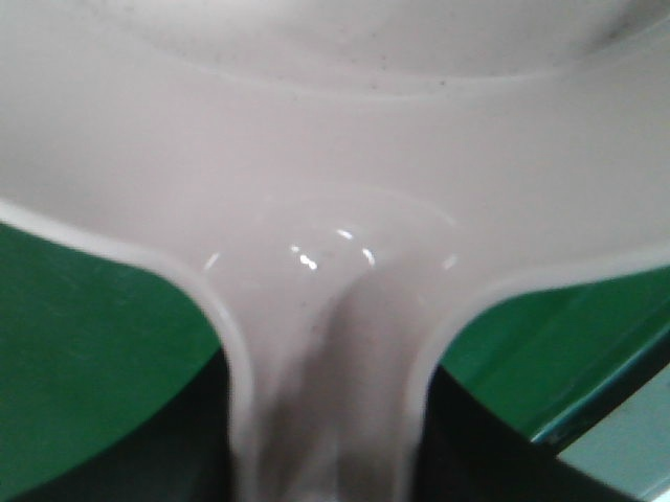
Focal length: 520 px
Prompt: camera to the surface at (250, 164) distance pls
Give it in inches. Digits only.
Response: 4.7

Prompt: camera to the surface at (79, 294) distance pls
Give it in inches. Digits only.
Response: 6.8

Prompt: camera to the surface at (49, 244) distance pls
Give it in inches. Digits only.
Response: 6.8

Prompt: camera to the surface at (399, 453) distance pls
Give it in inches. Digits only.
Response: 3.3

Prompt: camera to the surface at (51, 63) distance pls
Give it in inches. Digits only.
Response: 4.5

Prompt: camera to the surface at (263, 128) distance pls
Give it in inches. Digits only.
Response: 4.9

